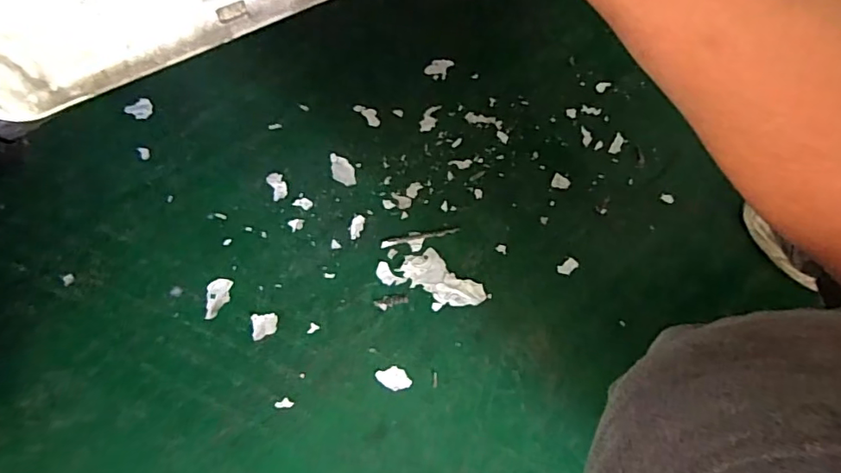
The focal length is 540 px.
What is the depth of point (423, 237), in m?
0.67
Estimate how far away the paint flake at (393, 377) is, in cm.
58.7
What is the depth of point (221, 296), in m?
0.64
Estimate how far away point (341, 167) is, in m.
0.72
